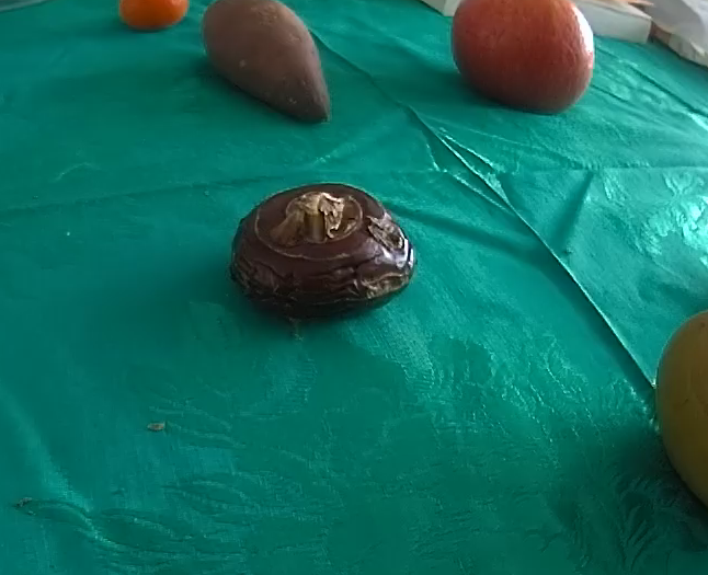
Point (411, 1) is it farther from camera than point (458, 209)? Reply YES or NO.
YES
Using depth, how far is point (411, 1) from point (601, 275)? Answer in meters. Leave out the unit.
0.29
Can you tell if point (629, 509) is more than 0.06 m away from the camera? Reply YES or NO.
YES
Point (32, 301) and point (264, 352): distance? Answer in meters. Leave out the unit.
0.06
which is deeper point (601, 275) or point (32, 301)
point (601, 275)
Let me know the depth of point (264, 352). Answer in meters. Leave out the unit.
0.16
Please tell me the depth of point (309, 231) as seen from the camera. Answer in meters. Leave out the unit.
0.16
